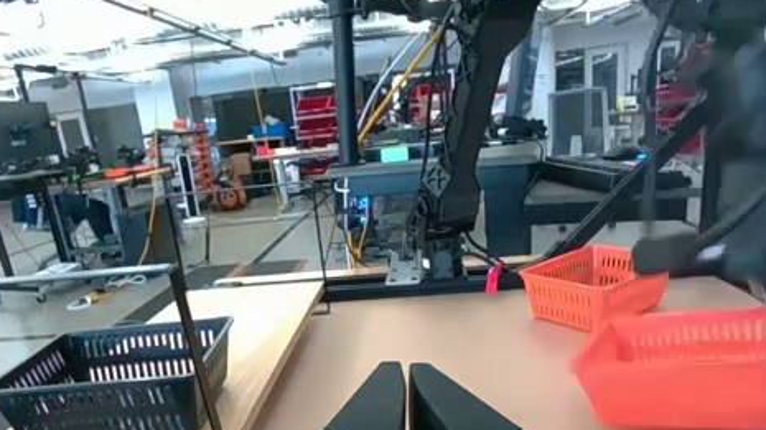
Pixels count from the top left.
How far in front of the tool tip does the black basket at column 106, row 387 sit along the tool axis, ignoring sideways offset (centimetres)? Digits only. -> 23.6
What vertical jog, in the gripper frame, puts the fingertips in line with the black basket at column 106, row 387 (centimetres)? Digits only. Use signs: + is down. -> 13.8
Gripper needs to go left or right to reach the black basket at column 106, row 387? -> left
